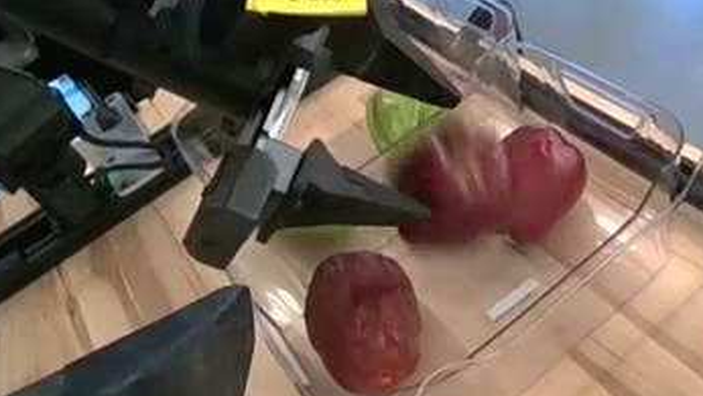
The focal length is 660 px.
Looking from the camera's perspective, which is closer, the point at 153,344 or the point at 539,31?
the point at 153,344

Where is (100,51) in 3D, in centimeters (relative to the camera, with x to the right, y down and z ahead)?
(-10.4, -6.2, 29.6)

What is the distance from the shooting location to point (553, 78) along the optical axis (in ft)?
1.782

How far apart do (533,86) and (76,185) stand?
1.384ft

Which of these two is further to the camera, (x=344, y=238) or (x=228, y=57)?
(x=344, y=238)

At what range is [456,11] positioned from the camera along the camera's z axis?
653 millimetres

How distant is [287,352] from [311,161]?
244 millimetres

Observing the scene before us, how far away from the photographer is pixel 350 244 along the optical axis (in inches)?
20.72

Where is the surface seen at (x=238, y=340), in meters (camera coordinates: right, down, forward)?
(-0.017, 0.022, 0.103)

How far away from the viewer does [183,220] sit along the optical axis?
2.081 feet

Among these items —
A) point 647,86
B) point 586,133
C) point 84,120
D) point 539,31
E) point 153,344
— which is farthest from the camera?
point 539,31

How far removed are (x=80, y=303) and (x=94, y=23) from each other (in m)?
0.385

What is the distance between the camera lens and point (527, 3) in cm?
220.6

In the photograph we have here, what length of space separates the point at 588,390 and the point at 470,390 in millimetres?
73

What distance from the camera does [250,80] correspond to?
0.958 ft

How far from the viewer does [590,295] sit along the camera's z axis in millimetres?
417

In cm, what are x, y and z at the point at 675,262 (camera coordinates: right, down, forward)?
(21.2, 4.3, 40.8)

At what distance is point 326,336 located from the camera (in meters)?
0.404

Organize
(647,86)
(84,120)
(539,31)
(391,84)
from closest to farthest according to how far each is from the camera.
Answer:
(391,84) → (84,120) → (647,86) → (539,31)

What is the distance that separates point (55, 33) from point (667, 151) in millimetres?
384

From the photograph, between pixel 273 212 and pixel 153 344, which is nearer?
pixel 153 344

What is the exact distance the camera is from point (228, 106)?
301 mm

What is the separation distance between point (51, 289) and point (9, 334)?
49 millimetres
